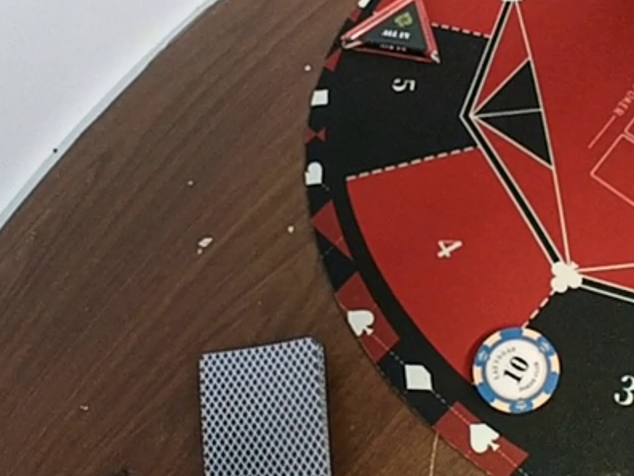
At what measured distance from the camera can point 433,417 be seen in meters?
0.238

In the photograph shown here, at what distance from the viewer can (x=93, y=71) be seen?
0.416 meters

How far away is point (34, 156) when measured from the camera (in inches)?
16.45

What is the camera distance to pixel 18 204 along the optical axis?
1.333 feet

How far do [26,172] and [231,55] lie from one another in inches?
8.03

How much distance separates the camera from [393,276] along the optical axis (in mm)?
274

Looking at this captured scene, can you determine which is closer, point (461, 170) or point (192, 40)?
point (461, 170)

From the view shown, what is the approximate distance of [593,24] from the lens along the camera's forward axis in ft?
0.995

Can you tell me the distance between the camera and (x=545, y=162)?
274mm

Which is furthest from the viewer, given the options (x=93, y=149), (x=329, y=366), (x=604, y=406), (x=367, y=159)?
(x=93, y=149)

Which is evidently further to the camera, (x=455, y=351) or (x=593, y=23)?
(x=593, y=23)

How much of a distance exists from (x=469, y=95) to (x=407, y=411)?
0.609 ft

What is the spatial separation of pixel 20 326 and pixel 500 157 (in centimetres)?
33.8

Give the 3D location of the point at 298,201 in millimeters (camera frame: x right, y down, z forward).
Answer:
(-11, -21, 314)

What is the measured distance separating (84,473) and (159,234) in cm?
15.6

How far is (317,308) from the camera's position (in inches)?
11.09

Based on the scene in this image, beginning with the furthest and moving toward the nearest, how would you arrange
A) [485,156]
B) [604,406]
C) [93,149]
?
1. [93,149]
2. [485,156]
3. [604,406]

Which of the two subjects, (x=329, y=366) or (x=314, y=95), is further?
(x=314, y=95)

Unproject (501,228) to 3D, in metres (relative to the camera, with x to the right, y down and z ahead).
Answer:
(0.095, -0.005, 0.266)

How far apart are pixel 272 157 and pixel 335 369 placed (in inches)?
5.48

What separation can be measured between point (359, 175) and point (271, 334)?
0.102m

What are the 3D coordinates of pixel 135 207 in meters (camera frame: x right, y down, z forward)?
(-0.124, -0.020, 0.354)

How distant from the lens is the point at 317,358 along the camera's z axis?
0.255 m
